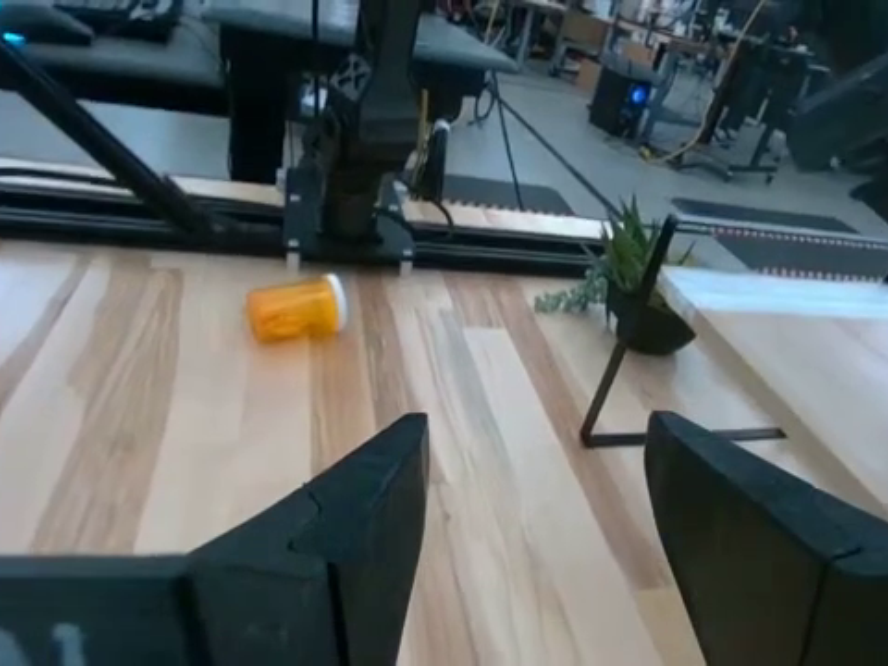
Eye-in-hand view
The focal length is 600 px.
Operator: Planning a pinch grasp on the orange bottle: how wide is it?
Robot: Approx. 0.04 metres
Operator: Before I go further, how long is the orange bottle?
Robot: Approx. 0.07 metres
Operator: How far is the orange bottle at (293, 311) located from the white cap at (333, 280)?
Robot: Approx. 0.04 metres
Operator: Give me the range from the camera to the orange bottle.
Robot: Approx. 0.47 metres
